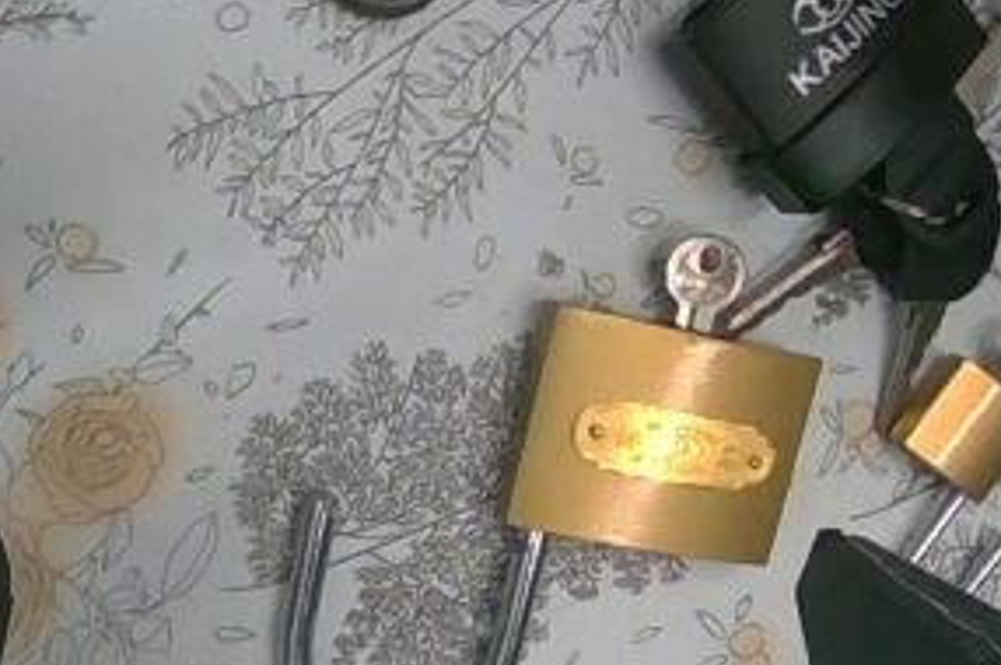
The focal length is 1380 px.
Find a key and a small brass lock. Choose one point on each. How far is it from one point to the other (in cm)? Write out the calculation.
Key: at (705, 271), depth ≈ 30.9 cm
Small brass lock: at (659, 435), depth ≈ 30.1 cm
Difference in the image plane ≈ 3.9 cm
Depth difference = 30.9 − 30.1 = 0.8 cm
Distance = √(difference in the image plane² + depth difference²) = √(3.9² + 0.8²) = 4.0 cm
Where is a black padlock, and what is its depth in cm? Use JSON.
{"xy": [831, 50], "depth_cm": 28.4}
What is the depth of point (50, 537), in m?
0.287
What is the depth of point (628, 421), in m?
0.299
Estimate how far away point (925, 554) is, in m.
0.343
